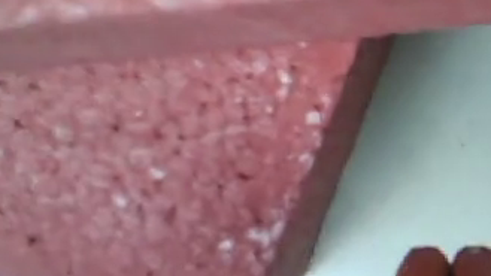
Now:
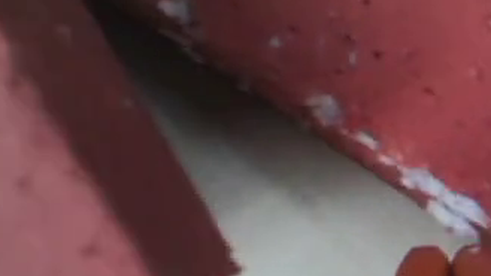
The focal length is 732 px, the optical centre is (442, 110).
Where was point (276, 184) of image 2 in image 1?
out of view
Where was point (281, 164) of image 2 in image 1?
out of view
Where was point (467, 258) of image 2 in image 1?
on the gripper
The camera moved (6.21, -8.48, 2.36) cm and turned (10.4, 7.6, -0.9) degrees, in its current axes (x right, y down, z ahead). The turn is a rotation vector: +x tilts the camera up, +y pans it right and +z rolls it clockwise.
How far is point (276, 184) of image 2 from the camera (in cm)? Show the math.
In image 1: out of view, so can't triangulate
Depth by eye ≈ 16.6 cm
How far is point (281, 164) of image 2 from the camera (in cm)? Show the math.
In image 1: out of view, so can't triangulate
Depth by eye ≈ 16.6 cm
